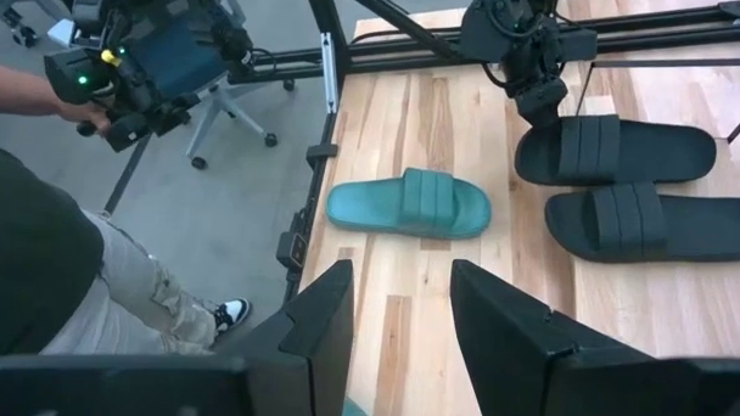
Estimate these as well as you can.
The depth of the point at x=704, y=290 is 50.2 cm.
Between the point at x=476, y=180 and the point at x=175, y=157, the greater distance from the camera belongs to the point at x=175, y=157.
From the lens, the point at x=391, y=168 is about 70.3 cm away.
